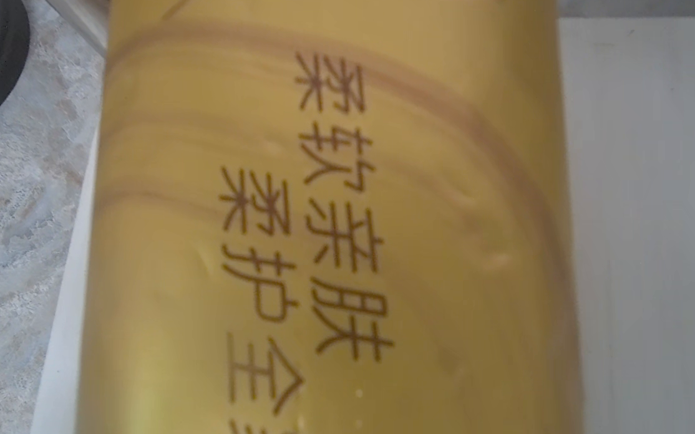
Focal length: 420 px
At what distance from the camera does the spot at pixel (9, 70) appear?
a: 25.1 centimeters
b: 44.1 centimeters
c: 14.3 centimeters

a

Checking: how far is the spot at pixel (641, 62) from my camera right now?
a: 14.8 centimeters
b: 9.8 centimeters
c: 6.5 centimeters

a

Okay, the spot at pixel (21, 308) versus the spot at pixel (435, 9): which one's closer to the camera?
a: the spot at pixel (435, 9)
b: the spot at pixel (21, 308)

a

Depth of the spot at pixel (40, 278) minus depth of the spot at pixel (448, 10)?
a: 15.5 centimeters
b: 27.3 centimeters

a

Tell me the distance between the spot at pixel (21, 308) and the spot at pixel (448, 10).
a: 17.3 centimeters
b: 25.6 centimeters

b

